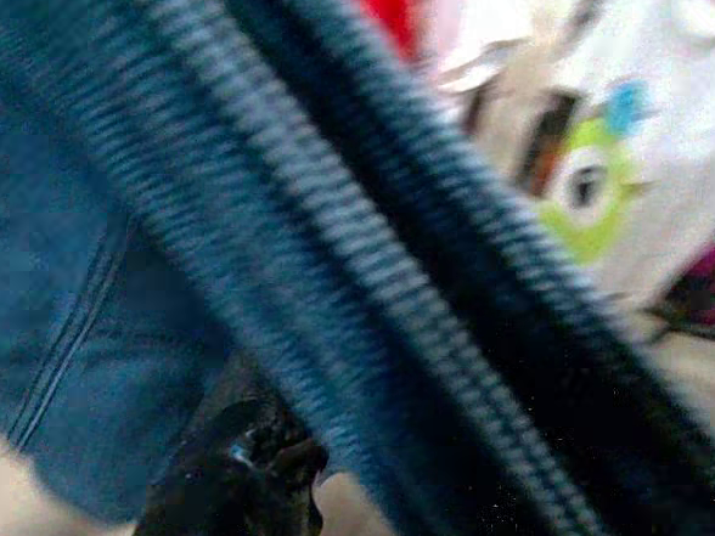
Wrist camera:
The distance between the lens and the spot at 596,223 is 78.2 cm.
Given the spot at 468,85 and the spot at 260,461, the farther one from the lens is the spot at 468,85.
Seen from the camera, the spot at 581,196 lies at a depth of 79.1 cm.
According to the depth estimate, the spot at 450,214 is 5.9 cm from the camera.
